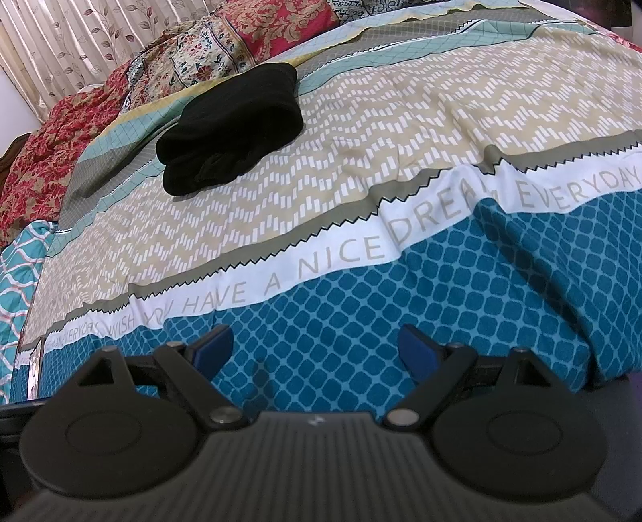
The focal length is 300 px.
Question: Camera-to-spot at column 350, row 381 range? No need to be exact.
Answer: about 143 mm

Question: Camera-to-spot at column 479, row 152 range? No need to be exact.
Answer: about 179 mm

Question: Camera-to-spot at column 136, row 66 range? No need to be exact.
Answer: about 696 mm

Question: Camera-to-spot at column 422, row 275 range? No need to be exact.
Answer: about 160 mm

